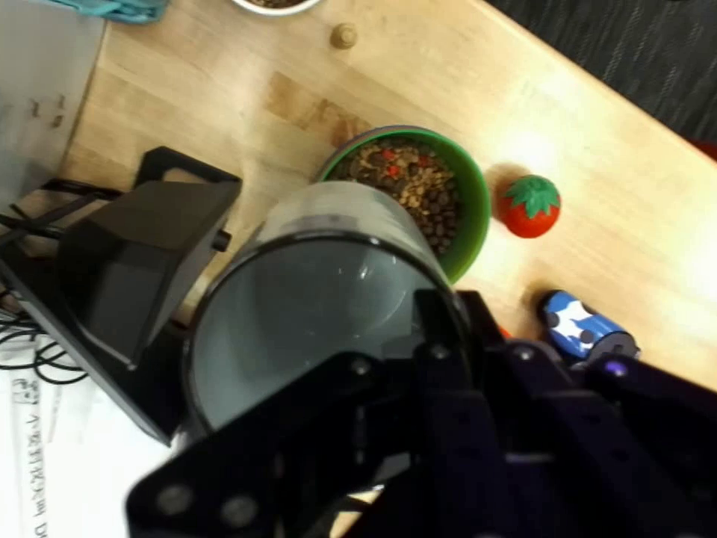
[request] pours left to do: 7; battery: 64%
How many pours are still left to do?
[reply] 7 pours
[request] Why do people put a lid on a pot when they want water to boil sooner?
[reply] The lid traps heat and steam, so the water warms up faster.
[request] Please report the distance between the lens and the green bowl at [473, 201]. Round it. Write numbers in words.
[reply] Thirty-six centimetres.
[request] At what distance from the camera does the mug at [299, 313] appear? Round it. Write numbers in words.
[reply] Twenty centimetres.
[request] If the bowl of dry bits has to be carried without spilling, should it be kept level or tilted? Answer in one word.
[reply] Level
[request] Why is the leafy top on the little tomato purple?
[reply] The leafy top on the tomato is actually green, not purple.
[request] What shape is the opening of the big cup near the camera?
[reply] The opening of the cup is round.
